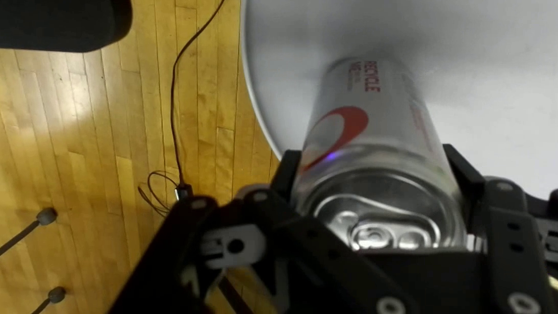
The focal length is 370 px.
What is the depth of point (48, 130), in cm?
140.2
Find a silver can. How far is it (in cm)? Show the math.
Pixel: (376, 150)
Opposite edges: (301, 154), (443, 150)
Apparent span = √((443 − 301)² + (154 − 150)²) = 142 px
Physical span ≈ 5.3 cm
Depth = focal length × physical span ÷ apparent span = 370 × 5.3 ÷ 142 = 13.8 cm
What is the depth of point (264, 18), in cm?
19.0
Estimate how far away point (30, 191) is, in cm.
157.9
